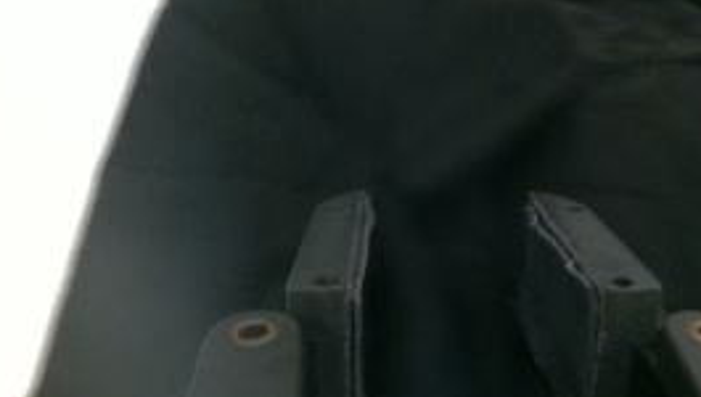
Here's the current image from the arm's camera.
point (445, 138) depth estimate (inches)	5.0
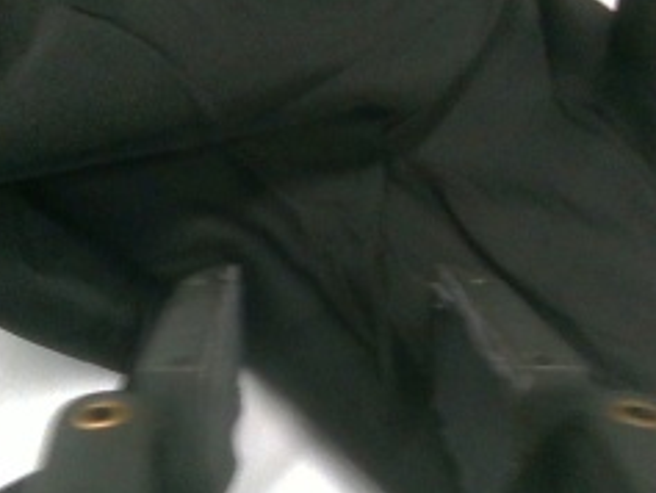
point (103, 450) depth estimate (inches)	2.3
